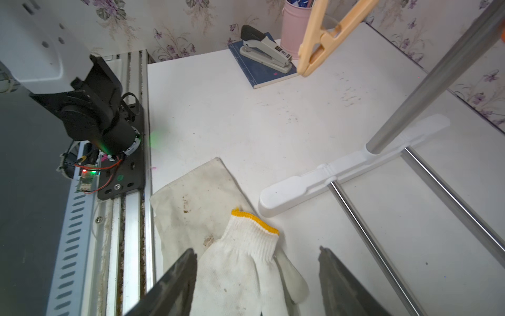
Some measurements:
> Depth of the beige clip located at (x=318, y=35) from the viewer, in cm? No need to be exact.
14 centimeters or so.
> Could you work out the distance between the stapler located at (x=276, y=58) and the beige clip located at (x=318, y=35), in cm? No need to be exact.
Close to 33 centimeters.
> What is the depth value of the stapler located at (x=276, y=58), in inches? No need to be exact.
About 17 inches from the camera.
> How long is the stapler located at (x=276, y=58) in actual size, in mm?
Somewhere around 146 millimeters.
